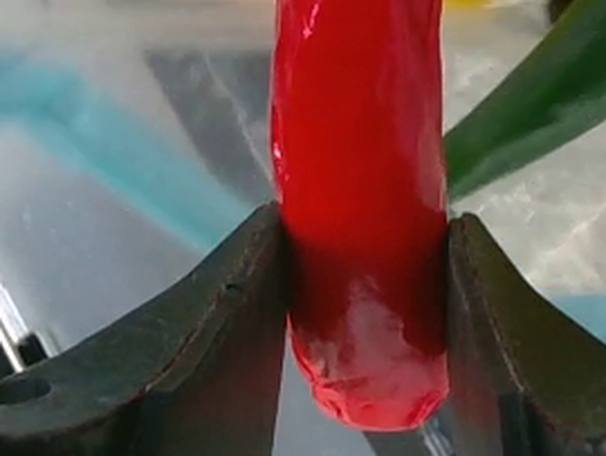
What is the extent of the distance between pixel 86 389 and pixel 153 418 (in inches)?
0.39

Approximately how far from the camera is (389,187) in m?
0.121

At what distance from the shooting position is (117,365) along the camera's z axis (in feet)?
0.283

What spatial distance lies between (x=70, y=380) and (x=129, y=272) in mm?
552

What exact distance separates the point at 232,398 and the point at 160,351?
11 mm

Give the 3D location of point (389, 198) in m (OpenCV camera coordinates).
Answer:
(0.012, -0.004, 0.122)

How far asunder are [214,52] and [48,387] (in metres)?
0.383

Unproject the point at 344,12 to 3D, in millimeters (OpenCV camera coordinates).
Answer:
(5, -27, 109)

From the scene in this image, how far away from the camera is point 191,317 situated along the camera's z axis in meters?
0.099

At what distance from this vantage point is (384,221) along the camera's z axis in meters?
0.124

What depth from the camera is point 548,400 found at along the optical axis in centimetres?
7.2

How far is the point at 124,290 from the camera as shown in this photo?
0.641m

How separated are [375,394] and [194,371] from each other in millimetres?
62

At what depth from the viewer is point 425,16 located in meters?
0.111

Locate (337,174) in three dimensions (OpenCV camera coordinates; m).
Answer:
(0.005, -0.007, 0.121)

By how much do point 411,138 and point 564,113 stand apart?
2.09 inches

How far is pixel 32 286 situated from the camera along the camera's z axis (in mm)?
771

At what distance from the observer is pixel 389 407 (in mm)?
142
